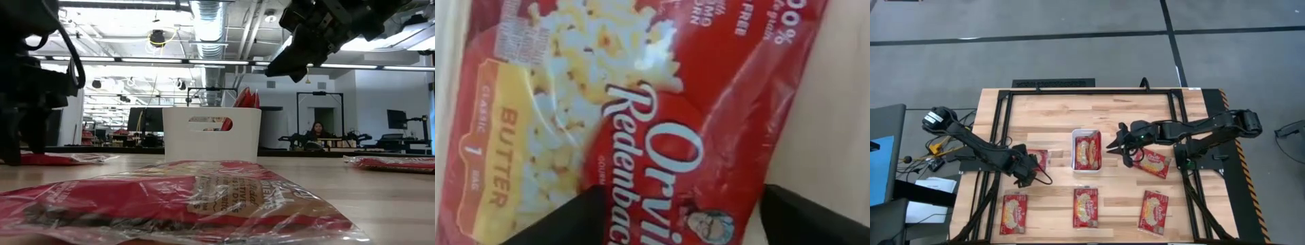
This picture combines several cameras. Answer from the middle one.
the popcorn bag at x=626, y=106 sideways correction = Left 17 mm
